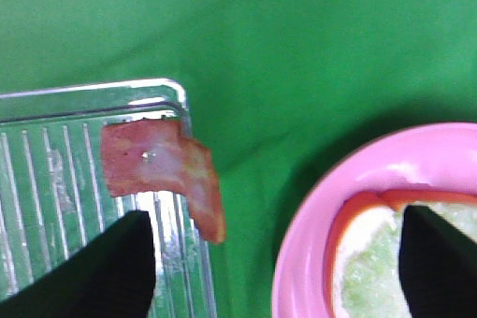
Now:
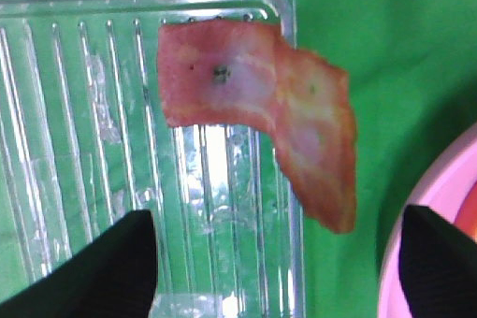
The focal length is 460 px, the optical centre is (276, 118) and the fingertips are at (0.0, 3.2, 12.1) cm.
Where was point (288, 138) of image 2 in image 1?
[190, 193]
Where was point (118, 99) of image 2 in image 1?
[72, 180]
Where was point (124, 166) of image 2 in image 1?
[78, 229]
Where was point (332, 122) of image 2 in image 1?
[206, 177]
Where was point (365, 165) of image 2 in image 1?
[256, 212]
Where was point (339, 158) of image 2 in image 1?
[212, 198]
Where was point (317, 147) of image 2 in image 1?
[202, 194]
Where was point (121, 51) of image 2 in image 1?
[74, 146]
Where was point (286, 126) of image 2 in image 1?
[188, 186]
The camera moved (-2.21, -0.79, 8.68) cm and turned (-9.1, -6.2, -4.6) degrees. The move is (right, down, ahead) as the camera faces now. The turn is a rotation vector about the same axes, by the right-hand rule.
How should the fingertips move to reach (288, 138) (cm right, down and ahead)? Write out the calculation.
Same point in image 1: (190, 193)
Lens distortion: small
Without the rotation = (190, 193) rotated by (9.1, 6.2, 4.6) degrees = (239, 114)
Disparity in x = 239 - 288 = -49 px
Pixels from centre = 239 - 276 = -37 px
Depth = (focal length * move right - pixels from centre * move ahead) / disparity = (460 * (-2.21) - (-37) * 8.68) / (-49) = (-1016.6 - (-321.16)) / (-49) = -695.44 / (-49) = 14.2 cm
Right of the camera = (x - centre x) * depth / focal length = (288 - 276) * 14.2 / 460 = 0.4 cm
Down from the camera = (y - centre y) * depth / focal length = (138 - 118) * 14.2 / 460 = 0.6 cm
From the fingertips = (right, down, depth) - fingertips = (0.4, 0.6, 14.2) - (0.0, 3.2, 12.1) = (0.4, -2.6, 2.1) cm
Between the fingers? no
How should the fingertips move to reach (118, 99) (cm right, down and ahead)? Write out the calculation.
Same point in image 1: (72, 180)
Lens distortion: small, but there's too little parallax to triangulate reliably
Depth ≈ 19.4 cm
Right of the camera = (x - centre x) * depth / focal length = (118 - 276) * 19.4 / 460 = -6.7 cm
Down from the camera = (y - centre y) * depth / focal length = (99 - 118) * 19.4 / 460 = -0.8 cm
From the fingertips = (right, down, depth) - fingertips = (-6.7, -0.8, 19.4) - (0.0, 3.2, 12.1) = (-6.7, -4.0, 7.3) cm
Between the fingers? no
